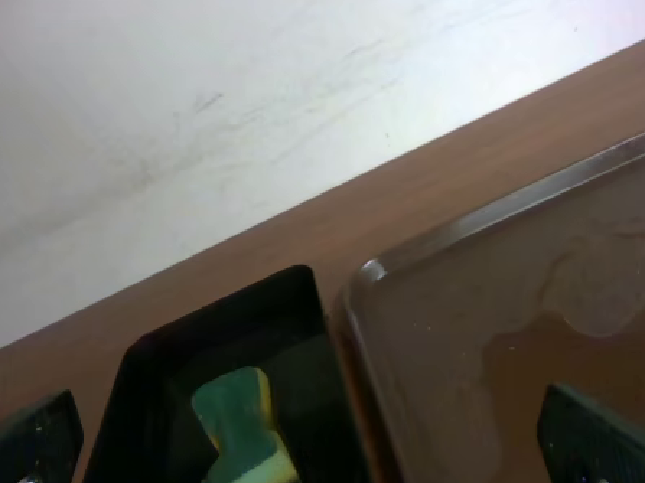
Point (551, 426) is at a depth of 9 cm.
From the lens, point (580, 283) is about 32 cm away.
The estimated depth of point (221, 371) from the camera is 40 cm.
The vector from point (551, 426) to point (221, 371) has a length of 35 cm.
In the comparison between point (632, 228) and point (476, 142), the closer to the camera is point (632, 228).
